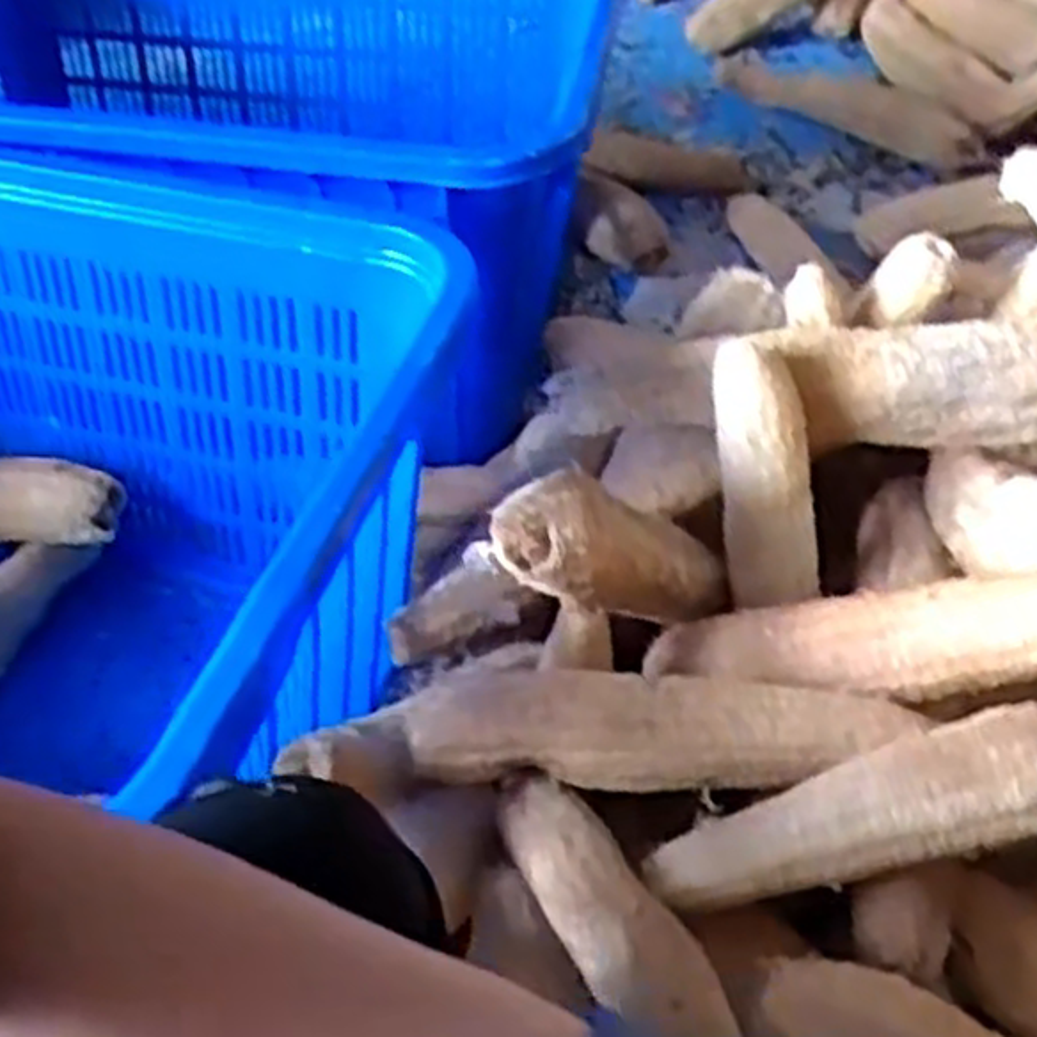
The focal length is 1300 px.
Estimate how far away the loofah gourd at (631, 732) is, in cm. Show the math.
Edge pixels: (408, 705), (913, 732)
True size ≈ 31.8 cm
Apparent size = √((913 − 408)² + (732 − 705)²) = 506 px
Distance from the camera = focal length × true size ÷ apparent size = 1300 × 31.8 ÷ 506 = 81.7 cm
